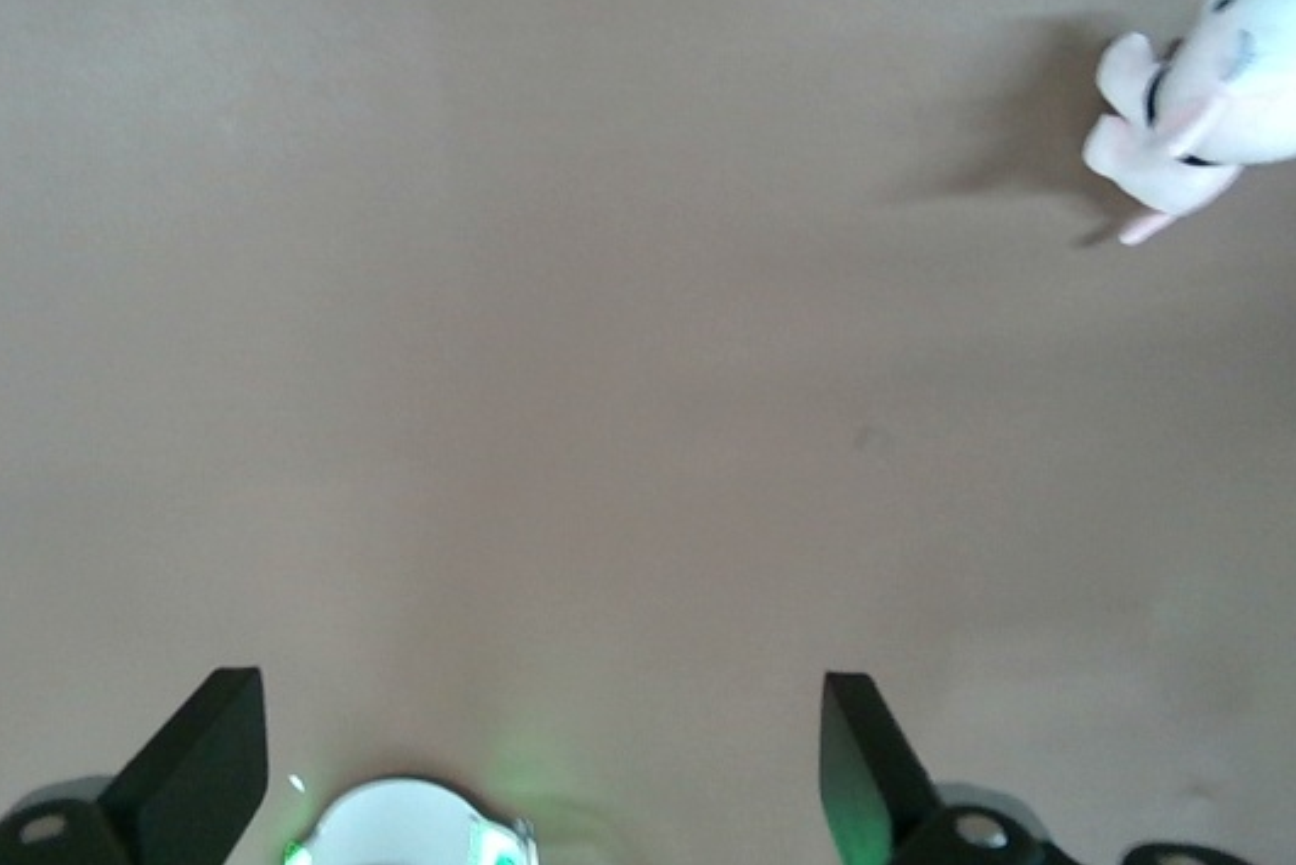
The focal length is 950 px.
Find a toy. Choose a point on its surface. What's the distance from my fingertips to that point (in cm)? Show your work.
Where the fingertips would meet: at (542, 728), depth ≈ 16.4 cm
Toy: at (1267, 79), depth ≈ 49.3 cm
Ahead = object depth - fingertip depth = 49.3 - 16.4 = 32.9 cm
Right of the fingertips ≈ 36.1 cm
Down from the fingertips ≈ -21.6 cm
Distance = √(ahead² + right² + down²) = √(32.9² + 36.1² + (-21.6)²) = 53.4 cm
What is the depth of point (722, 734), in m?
0.762
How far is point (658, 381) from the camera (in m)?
0.685
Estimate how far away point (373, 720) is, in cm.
74.2
